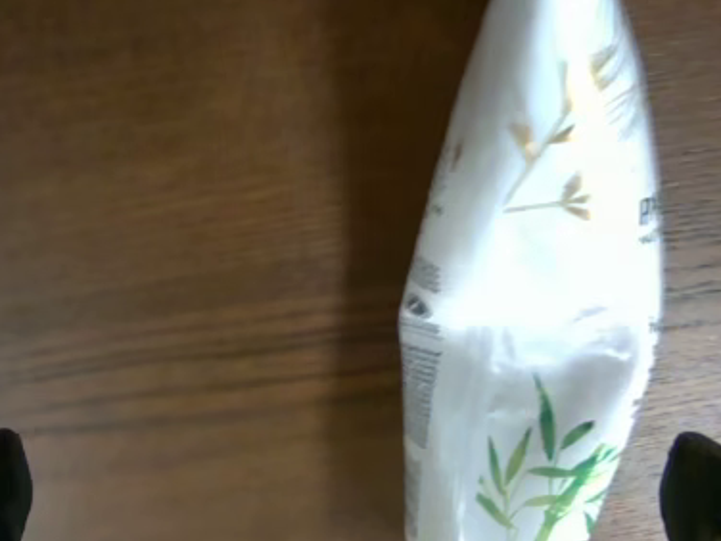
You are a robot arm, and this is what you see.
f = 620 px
1. Is the packet located at column 530, row 307 on the gripper's line, within 2.6 centimetres? (Y/N)
N
2. The packet located at column 530, row 307: still ahead of the fingertips after they advance 8 centimetres in the direction they face? (Y/N)
N
